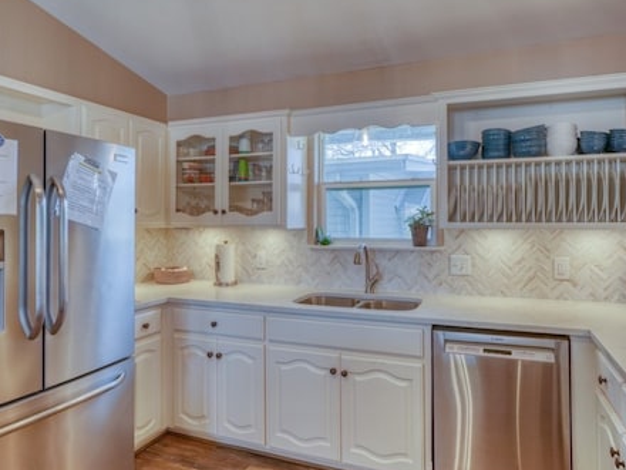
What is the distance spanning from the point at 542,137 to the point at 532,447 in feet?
5.07

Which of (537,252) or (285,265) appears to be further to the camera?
(285,265)

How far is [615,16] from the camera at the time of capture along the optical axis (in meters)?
1.95

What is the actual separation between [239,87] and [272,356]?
1974 mm

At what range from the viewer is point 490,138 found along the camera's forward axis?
7.26 ft

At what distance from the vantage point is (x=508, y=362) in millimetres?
1841

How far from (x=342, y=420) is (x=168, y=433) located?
4.17ft

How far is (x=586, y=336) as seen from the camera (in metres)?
1.72

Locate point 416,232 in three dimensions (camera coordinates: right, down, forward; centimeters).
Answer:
(66, -2, 252)

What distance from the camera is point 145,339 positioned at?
256cm

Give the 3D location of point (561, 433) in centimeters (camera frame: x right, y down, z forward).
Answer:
(112, 89, 177)

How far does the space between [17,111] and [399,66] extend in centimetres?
230

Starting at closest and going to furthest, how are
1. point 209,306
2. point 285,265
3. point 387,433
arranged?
point 387,433 < point 209,306 < point 285,265

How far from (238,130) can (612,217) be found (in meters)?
2.38

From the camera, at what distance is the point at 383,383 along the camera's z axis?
6.96 feet

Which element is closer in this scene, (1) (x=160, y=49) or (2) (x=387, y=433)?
(2) (x=387, y=433)

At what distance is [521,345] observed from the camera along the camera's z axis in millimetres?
1818

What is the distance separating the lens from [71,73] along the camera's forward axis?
2.72 meters

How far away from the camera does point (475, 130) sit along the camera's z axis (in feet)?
7.95

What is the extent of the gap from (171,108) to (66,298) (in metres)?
2.02

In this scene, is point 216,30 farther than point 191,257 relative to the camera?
No

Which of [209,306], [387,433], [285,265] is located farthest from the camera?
[285,265]

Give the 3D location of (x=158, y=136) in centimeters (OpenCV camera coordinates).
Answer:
(-113, -74, 313)
